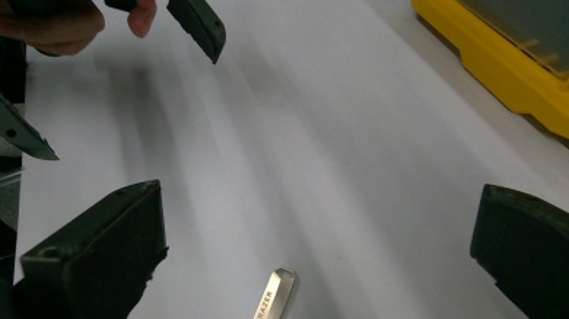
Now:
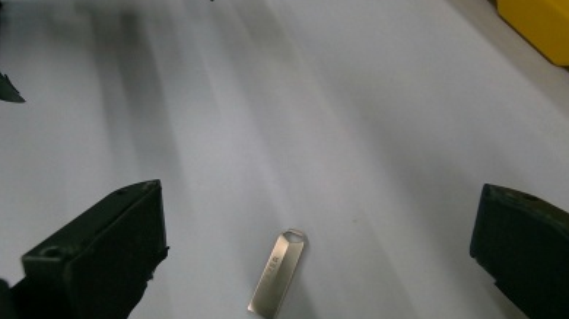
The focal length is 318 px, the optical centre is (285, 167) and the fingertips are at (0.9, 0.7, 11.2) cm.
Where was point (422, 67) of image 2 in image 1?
[399, 115]
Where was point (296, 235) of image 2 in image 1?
[287, 271]
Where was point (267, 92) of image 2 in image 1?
[264, 140]
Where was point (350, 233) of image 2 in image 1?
[335, 269]
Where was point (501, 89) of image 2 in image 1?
[467, 135]
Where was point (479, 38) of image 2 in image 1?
[448, 89]
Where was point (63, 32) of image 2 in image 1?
[84, 87]
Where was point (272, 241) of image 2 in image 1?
[266, 277]
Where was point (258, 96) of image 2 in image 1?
[256, 145]
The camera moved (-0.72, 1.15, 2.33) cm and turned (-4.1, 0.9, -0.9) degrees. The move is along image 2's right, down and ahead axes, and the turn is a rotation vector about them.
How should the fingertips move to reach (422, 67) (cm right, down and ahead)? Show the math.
Same point in image 1: (399, 115)
Lens distortion: small
With the camera's turn undone = (399, 115) rotated by (4.1, -0.9, 0.9) degrees = (396, 93)
Parallax in x = 396 - 422 = -26 px
Pixels from centre = 396 - 285 = 111 px
Depth = (focal length * move right - pixels from centre * move ahead) / parallax = (318 * (-0.72) - 111 * 2.33) / (-26) = (-228.96 - 258.63) / (-26) = -487.59 / (-26) = 18.8 cm
Right of the camera = (x - centre x) * depth / focal length = (422 - 285) * 18.8 / 318 = 8.1 cm
Down from the camera = (y - centre y) * depth / focal length = (67 - 167) * 18.8 / 318 = -5.9 cm
Offset = (right, down, depth) - fingertips = (8.1, -5.9, 18.8) - (0.9, 0.7, 11.2) = (7.2, -6.6, 7.6) cm
If I closed now, would that point be between the fingertips? no
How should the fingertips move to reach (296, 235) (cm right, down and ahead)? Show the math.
Same point in image 1: (287, 271)
Lens distortion: small, but there's too little parallax to triangulate reliably
Depth by eye ≈ 14.3 cm
Right of the camera = (x - centre x) * depth / focal length = (296 - 285) * 14.3 / 318 = 0.5 cm
Down from the camera = (y - centre y) * depth / focal length = (235 - 167) * 14.3 / 318 = 3.1 cm
Offset = (right, down, depth) - fingertips = (0.5, 3.1, 14.3) - (0.9, 0.7, 11.2) = (-0.4, 2.4, 3.1) cm
If I closed now, would that point be between the fingertips? no
